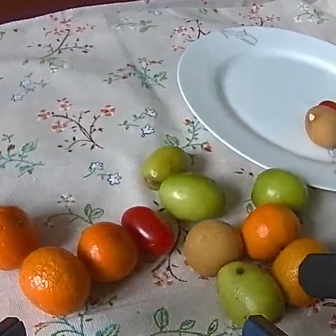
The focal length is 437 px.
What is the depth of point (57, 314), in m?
0.193
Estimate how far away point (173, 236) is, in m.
0.226
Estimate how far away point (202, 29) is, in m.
0.370
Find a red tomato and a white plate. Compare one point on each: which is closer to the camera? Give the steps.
Red tomato: at (148, 229), depth ≈ 22.1 cm
White plate: at (257, 73), depth ≈ 33.8 cm
Depths: 22.1 < 33.8
Closer to the camera: red tomato
